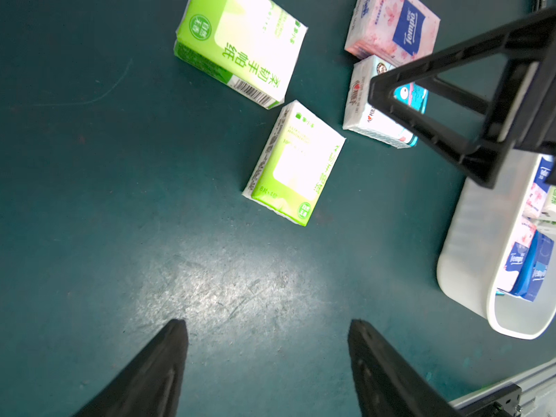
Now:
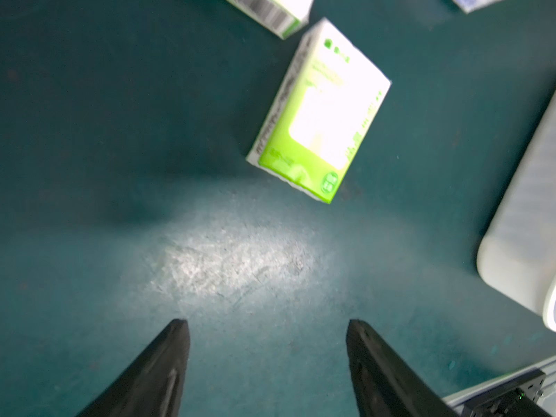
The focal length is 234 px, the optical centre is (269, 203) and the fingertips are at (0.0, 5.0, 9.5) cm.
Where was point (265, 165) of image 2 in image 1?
[256, 198]
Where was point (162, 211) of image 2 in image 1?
[177, 234]
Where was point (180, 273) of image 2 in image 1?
[188, 285]
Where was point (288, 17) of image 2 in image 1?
[270, 99]
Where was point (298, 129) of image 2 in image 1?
[279, 172]
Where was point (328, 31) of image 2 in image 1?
[298, 108]
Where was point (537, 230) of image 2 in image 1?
[476, 246]
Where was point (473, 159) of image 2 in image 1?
[421, 191]
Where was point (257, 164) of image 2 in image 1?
[250, 197]
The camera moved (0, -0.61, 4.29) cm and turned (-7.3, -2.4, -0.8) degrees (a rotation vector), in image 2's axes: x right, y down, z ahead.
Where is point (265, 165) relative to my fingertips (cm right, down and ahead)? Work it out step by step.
Match in image 1: (256, 198)
Lens distortion: small
Corrected for the turn = (256, 198) rotated by (7.3, 2.4, 0.8) degrees = (266, 168)
Shift in y = 168 - 165 = 3 px, too small to triangulate
Estimated depth ≈ 11.8 cm
Right of the camera = (x - centre x) · depth / focal length = (265 - 269) · 11.8 / 234 = -0.2 cm
Down from the camera = (y - centre y) · depth / focal length = (165 - 203) · 11.8 / 234 = -1.9 cm
Offset = (right, down, depth) - fingertips = (-0.2, -1.9, 11.8) - (0.0, 5.0, 9.5) = (-0.2, -6.9, 2.3) cm
If I closed now, would that point be between the fingertips? no
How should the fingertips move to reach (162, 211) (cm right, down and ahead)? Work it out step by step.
Match in image 1: (177, 234)
Lens distortion: small
Corrected for the turn = (177, 234) rotated by (7.3, 2.4, 0.8) degrees = (189, 203)
Shift in x = 189 - 162 = 27 px
Pixels from centre = 189 - 269 = -80 px
Depth = (focal length · move right - pixels from centre · move ahead) / shift = (234 · 0 - (-80) · 4.29) / 27 = (0 - (-343.2)) / 27 = 343.2 / 27 = 12.7 cm
Right of the camera = (x - centre x) · depth / focal length = (162 - 269) · 12.7 / 234 = -5.8 cm
Down from the camera = (y - centre y) · depth / focal length = (211 - 203) · 12.7 / 234 = 0.4 cm
Offset = (right, down, depth) - fingertips = (-5.8, 0.4, 12.7) - (0.0, 5.0, 9.5) = (-5.8, -4.6, 3.2) cm
If I closed now, would that point be between the fingertips? no
